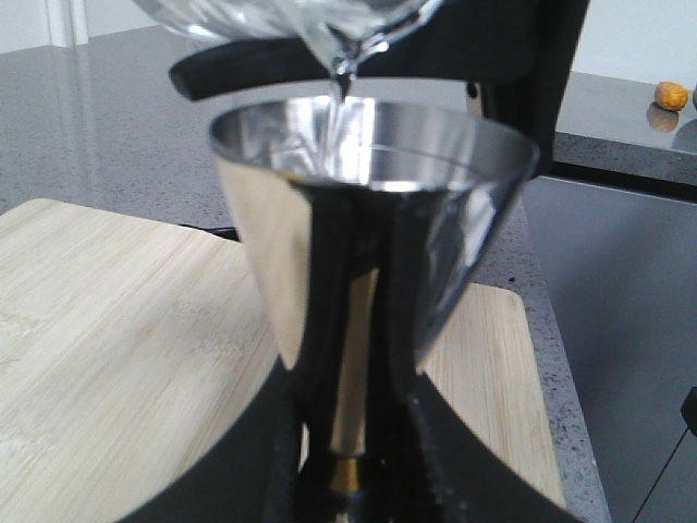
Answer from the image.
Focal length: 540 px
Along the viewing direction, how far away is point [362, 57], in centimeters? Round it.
About 11 cm.
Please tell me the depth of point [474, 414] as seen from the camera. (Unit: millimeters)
About 202 mm.
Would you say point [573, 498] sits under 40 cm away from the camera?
Yep.
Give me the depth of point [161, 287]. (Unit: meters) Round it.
About 0.25 m.
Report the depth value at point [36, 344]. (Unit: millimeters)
About 207 mm.
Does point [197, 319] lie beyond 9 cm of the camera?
Yep.
